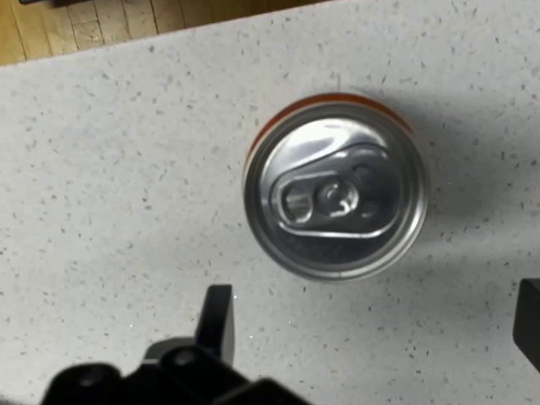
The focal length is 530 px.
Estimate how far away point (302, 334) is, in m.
0.280
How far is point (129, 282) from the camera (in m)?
0.280
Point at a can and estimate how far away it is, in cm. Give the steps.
Position in the image: (337, 174)
Edges: (243, 187), (430, 187)
Size in the image = 430 - 243 = 187 px
Real size ≈ 5.3 cm
Distance from the camera = focal length · real size / size in the image = 530 · 5.3 / 187 = 15.0 cm
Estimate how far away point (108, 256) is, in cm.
27.6
